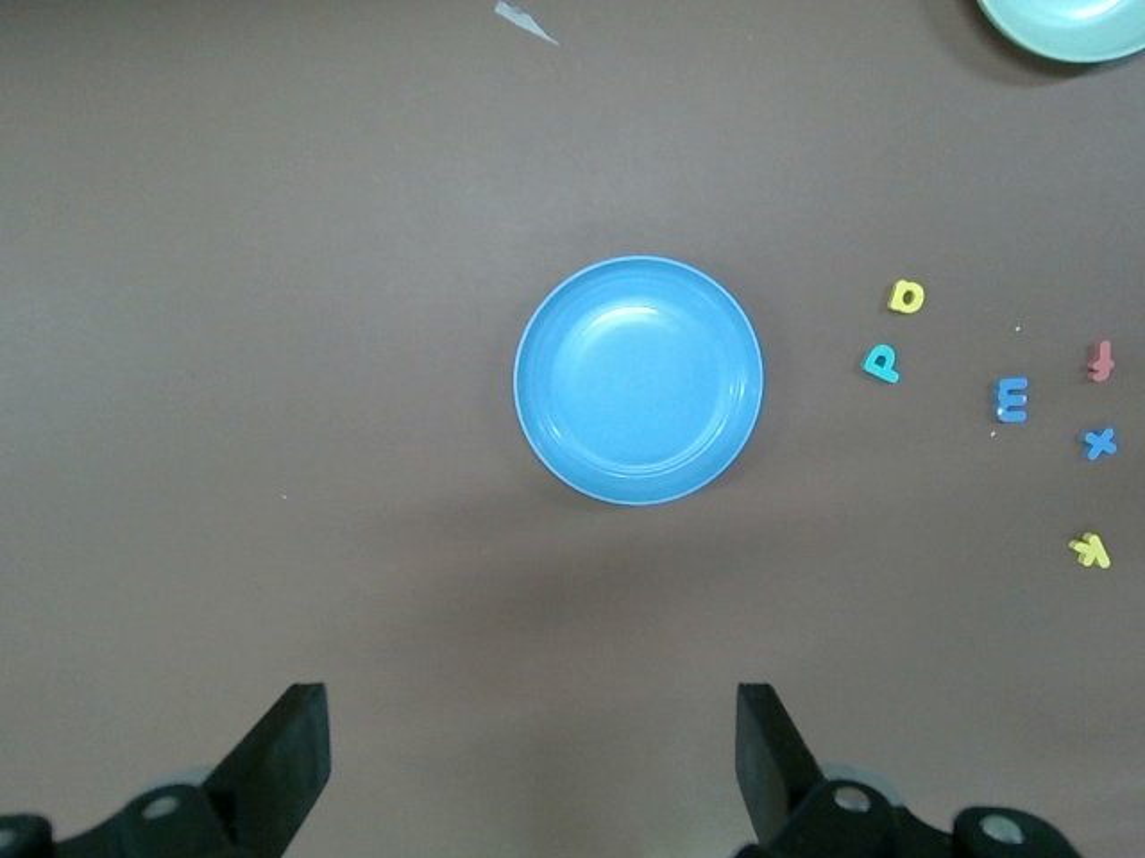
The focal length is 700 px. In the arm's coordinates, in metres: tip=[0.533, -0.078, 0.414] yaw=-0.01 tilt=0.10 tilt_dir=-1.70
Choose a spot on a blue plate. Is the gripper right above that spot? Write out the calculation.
Blue plate: pixel (637, 376)
Where the gripper would land: (571, 417)
Error right in the picture ≈ 0.055 m
Error up in the picture ≈ 0.033 m
Picture right, in the arm's axes = (cos(yaw), sin(yaw)) = (cos(-0.01), sin(-0.01)) = (1.000, -0.010)
Picture up, in the arm's axes = (-sin(yaw), cos(yaw)) = (0.010, 1.000)
Move = error right × picture right + error up × picture up = 0.055 × (1.000, -0.010) + 0.033 × (0.010, 1.000) = (0.055, 0.032) m
Target = tip + move = (0.533, -0.078) + (0.055, 0.032) = (0.588, -0.046) m
Length of the move = √(0.055² + 0.032²) = 0.064 m
Lined up (within 0.02 m)? 0.064 ≥ 0.02, so no
